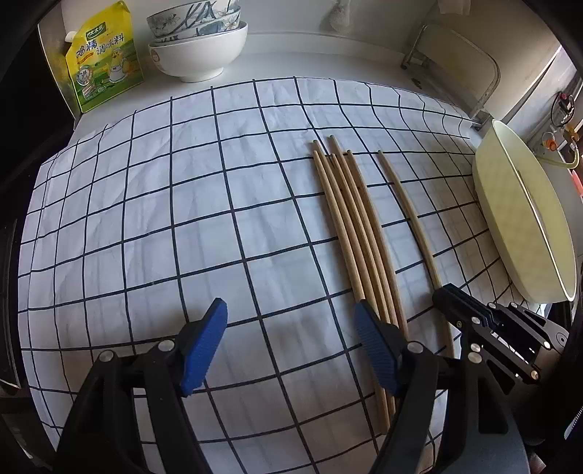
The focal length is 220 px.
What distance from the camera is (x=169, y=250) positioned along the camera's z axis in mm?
143

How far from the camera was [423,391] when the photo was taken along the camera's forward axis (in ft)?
0.166

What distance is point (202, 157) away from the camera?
17.6 cm

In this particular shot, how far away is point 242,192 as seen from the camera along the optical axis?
16.7 centimetres

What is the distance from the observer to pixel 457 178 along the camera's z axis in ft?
0.715

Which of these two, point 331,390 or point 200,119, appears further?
point 200,119

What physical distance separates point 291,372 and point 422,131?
1.054ft

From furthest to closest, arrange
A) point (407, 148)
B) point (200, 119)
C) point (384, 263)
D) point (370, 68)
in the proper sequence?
point (370, 68) > point (407, 148) > point (200, 119) > point (384, 263)

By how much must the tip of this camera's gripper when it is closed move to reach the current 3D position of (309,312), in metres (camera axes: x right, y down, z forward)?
(0.012, 0.010, 0.011)

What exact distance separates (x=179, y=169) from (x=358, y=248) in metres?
0.162

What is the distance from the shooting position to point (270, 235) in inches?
6.20

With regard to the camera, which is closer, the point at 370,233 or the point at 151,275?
the point at 151,275

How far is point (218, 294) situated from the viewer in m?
0.137

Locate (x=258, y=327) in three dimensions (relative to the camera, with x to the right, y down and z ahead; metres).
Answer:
(-0.020, 0.052, 0.133)

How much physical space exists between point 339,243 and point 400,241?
56 millimetres

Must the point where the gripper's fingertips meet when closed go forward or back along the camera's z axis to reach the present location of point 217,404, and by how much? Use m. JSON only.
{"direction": "back", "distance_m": 0.021}

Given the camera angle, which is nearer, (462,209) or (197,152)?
(197,152)

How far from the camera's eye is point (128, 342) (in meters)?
0.115

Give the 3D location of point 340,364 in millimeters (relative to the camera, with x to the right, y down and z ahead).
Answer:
(33, 79, 130)

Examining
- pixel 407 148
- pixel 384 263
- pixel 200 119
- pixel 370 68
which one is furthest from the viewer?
pixel 370 68

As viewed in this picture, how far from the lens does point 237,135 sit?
0.189m

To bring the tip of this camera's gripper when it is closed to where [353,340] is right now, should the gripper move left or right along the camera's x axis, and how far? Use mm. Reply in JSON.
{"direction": "right", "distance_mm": 43}

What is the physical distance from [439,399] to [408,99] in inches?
13.93

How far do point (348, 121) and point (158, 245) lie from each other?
0.225m

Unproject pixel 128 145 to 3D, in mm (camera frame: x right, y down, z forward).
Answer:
(-169, -103, 170)

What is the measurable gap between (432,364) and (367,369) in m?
0.080

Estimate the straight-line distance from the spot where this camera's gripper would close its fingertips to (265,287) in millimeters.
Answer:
22
